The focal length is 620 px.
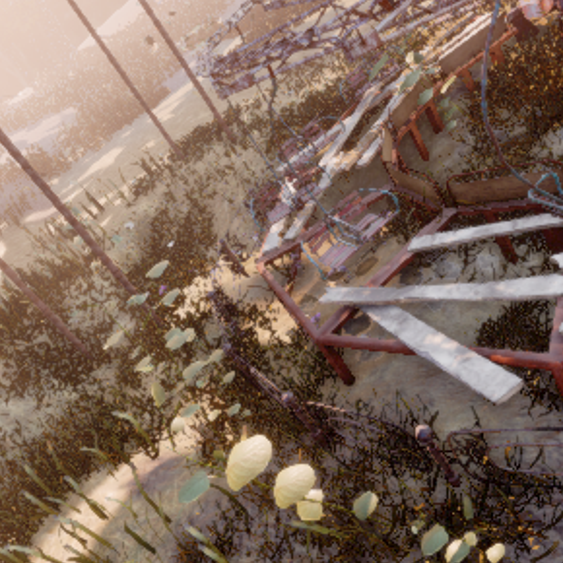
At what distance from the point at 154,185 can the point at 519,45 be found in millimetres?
10621

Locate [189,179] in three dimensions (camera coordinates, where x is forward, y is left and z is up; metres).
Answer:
(18.35, 2.79, 2.95)

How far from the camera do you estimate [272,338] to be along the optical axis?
36.2 ft

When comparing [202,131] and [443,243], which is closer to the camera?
[443,243]

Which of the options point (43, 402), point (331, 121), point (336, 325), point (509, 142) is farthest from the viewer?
point (331, 121)

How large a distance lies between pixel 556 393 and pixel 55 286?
39.9ft

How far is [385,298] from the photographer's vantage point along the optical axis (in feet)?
25.6

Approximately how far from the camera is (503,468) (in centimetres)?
591

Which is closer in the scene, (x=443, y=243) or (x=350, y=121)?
(x=443, y=243)

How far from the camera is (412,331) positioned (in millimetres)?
7277

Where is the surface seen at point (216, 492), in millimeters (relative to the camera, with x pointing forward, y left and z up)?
(8531, 943, -2988)

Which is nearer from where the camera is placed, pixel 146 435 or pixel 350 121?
pixel 146 435

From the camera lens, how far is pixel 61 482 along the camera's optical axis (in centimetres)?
1030

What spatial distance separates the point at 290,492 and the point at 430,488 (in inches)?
70.8

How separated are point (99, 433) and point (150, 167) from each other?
1227 cm

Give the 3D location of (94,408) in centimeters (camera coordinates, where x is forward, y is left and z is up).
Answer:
(1262, 399, -270)

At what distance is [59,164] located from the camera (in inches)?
1233

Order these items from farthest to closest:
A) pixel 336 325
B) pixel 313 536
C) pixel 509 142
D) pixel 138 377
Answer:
pixel 138 377 > pixel 509 142 > pixel 336 325 > pixel 313 536

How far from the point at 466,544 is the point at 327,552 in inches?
87.9

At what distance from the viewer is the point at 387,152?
11.1 metres

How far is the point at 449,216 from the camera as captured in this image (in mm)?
8896

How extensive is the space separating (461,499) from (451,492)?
11 centimetres

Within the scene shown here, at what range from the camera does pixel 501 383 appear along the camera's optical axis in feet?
19.5
